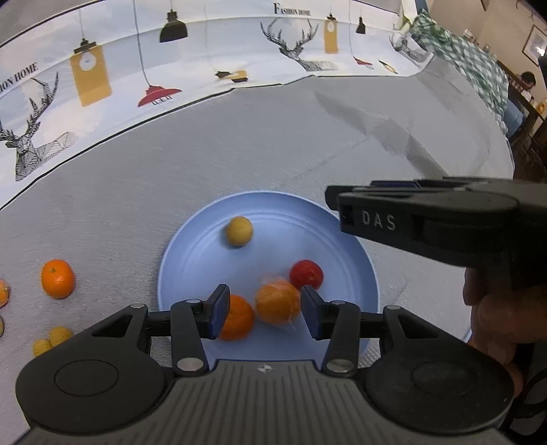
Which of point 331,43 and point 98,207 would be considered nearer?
point 98,207

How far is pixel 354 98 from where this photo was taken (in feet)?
1.54

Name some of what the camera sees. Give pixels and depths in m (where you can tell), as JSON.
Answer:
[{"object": "green checked cloth", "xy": [458, 58]}, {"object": "small yellow fruit", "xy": [239, 231], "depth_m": 0.240}, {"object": "plastic-wrapped orange", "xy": [278, 305], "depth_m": 0.190}, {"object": "bare orange", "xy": [238, 318], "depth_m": 0.188}]

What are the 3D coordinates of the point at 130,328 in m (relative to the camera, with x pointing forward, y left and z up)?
(0.072, 0.046, -0.033)

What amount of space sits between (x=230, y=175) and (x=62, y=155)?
0.26 metres

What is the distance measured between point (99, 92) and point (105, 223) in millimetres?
278

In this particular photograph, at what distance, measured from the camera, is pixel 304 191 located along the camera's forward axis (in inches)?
12.17

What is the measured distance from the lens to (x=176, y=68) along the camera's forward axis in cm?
39.8

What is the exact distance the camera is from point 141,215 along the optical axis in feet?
0.83

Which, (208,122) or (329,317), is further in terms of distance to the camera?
(208,122)

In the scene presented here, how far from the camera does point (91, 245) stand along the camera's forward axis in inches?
8.80

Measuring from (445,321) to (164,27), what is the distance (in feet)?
2.10

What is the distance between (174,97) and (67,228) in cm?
27.1

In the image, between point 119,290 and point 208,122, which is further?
point 208,122

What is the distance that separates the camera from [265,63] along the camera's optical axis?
0.48m

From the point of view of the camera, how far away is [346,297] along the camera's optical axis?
239mm

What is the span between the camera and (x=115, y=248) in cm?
22.9

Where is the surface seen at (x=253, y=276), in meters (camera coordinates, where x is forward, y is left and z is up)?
(0.237, 0.013, -0.045)
